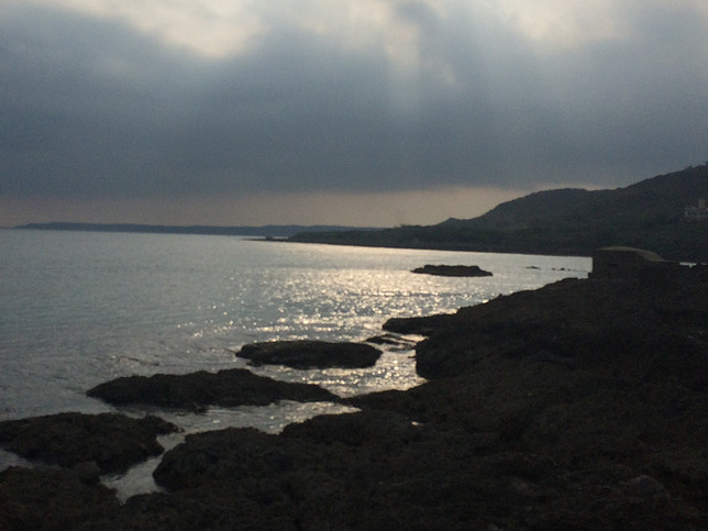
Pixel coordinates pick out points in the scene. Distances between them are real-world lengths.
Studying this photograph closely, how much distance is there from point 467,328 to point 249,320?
1927 centimetres

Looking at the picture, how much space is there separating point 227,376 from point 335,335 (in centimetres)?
1770

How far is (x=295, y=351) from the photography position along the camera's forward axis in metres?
35.3

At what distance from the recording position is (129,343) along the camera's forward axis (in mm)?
38293

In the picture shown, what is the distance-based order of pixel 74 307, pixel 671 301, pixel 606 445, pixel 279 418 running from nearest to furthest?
pixel 606 445 → pixel 279 418 → pixel 671 301 → pixel 74 307

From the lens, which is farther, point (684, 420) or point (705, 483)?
point (684, 420)

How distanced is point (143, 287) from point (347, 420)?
60437 millimetres

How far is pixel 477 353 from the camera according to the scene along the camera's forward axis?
3148cm

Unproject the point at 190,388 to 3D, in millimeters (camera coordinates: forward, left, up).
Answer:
(25970, 6382, -4767)

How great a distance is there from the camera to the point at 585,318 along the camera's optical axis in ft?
110

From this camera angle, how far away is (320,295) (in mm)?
75911

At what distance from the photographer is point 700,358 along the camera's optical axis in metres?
24.0

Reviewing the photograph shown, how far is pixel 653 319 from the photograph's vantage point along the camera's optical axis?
110 ft

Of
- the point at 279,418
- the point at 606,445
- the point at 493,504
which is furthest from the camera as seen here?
the point at 279,418

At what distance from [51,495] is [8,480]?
1.42m

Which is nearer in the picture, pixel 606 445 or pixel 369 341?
pixel 606 445

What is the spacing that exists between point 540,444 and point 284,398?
11.1 m

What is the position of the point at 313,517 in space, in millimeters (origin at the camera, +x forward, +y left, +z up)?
(13053, 802, -4705)

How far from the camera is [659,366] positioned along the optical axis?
24892 mm

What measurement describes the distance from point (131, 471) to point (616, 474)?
11538mm

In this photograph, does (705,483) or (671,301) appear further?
(671,301)

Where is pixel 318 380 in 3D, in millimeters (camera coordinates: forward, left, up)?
(30576, 1688, -5140)

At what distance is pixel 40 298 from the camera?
193 ft
